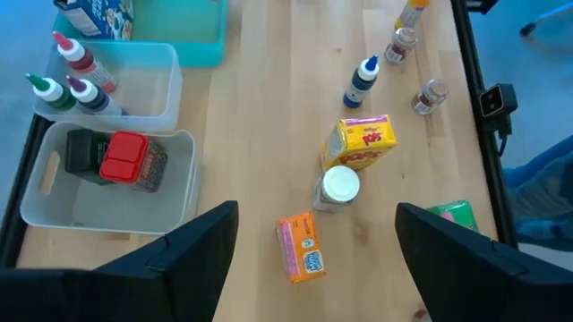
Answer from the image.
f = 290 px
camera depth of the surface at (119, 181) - 365 mm
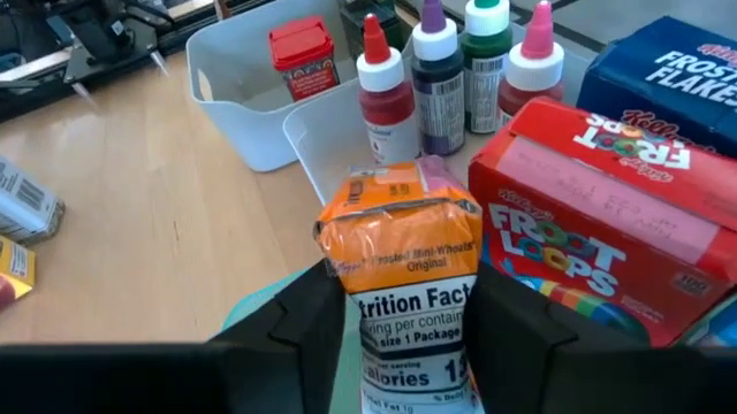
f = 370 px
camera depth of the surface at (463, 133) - 283 mm
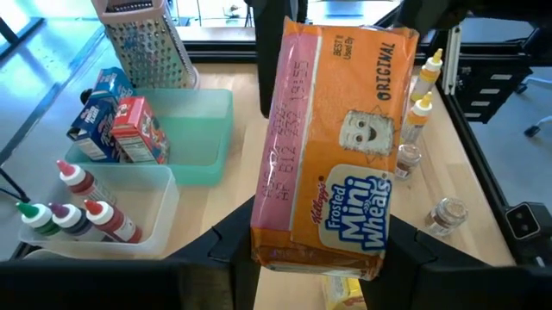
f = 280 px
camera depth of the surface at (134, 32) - 510 mm
